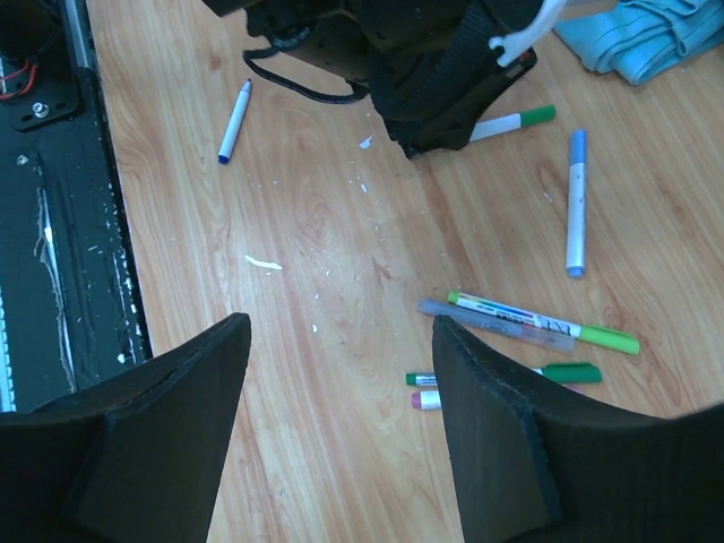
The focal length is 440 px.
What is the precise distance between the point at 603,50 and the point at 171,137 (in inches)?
14.99

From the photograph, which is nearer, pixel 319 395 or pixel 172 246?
pixel 319 395

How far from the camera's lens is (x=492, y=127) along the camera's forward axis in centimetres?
37.1

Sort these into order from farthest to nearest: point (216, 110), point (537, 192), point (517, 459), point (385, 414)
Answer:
1. point (216, 110)
2. point (537, 192)
3. point (385, 414)
4. point (517, 459)

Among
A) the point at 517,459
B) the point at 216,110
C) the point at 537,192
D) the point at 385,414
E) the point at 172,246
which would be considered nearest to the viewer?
the point at 517,459

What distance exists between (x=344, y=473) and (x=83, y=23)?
1.669ft

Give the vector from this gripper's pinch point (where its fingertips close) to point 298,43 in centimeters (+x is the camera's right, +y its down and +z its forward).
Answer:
(-2.1, -12.2, 5.0)

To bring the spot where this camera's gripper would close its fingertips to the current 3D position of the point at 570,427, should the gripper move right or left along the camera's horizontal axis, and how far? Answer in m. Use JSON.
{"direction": "right", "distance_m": 0.033}

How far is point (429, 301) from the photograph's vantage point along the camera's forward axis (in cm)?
34.4

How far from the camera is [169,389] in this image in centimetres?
8.6

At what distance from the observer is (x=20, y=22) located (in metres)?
0.403

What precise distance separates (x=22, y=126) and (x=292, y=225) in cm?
28.9

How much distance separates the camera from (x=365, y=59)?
0.714 feet

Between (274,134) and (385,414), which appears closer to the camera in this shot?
(385,414)

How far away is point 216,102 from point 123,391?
0.387 m

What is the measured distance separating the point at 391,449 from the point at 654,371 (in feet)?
0.667

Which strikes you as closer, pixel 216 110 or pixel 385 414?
pixel 385 414

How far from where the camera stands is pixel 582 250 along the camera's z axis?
13.27 inches

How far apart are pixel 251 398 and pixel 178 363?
0.878 feet

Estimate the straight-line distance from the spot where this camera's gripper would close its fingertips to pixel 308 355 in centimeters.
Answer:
21.2

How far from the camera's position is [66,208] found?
15.91 inches

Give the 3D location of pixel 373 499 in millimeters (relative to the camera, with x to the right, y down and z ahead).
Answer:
(11, 171, 324)

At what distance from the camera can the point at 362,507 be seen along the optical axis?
324 mm

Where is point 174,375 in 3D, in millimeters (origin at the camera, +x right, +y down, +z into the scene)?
(-39, 22, 92)

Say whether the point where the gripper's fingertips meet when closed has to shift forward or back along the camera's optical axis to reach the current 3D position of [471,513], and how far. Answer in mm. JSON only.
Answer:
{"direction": "back", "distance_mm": 48}

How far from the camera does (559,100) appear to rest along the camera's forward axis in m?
0.377

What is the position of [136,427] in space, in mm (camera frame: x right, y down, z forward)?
(-38, 27, 74)
